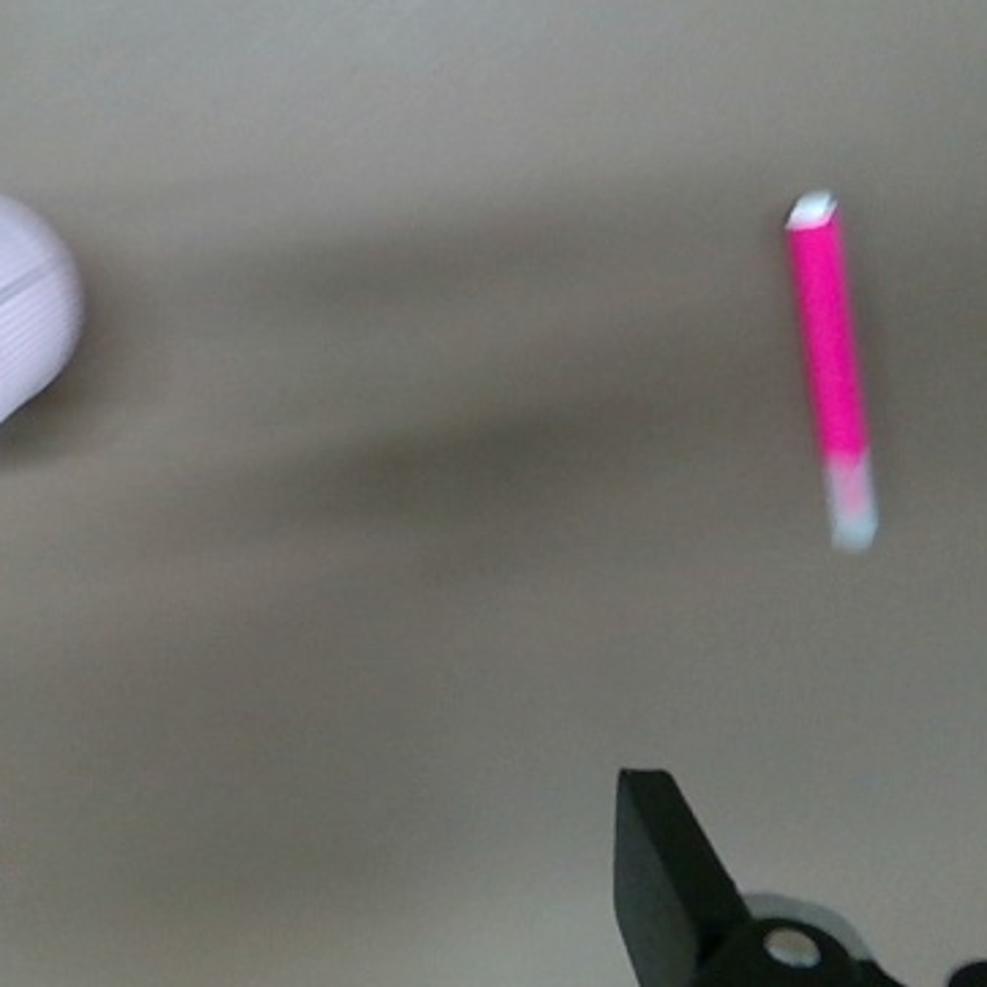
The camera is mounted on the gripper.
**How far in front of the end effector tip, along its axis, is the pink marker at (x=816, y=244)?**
8 inches

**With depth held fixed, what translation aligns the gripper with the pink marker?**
Right: 6 inches, up: 4 inches

